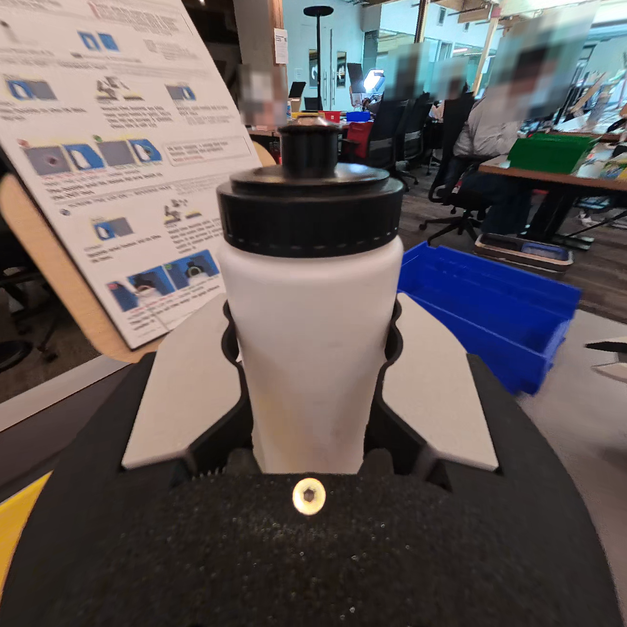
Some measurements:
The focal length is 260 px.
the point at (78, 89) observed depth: 29.4 centimeters
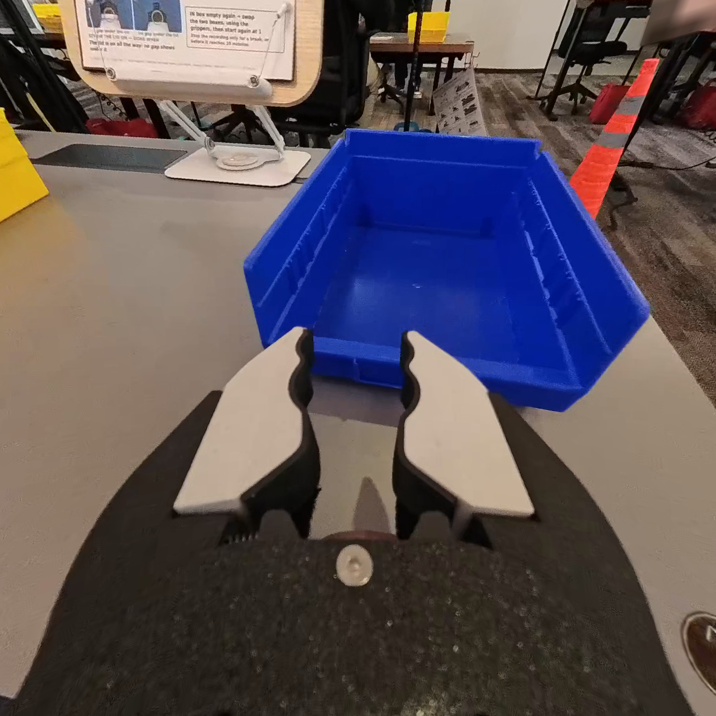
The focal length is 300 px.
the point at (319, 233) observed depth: 27.2 centimeters
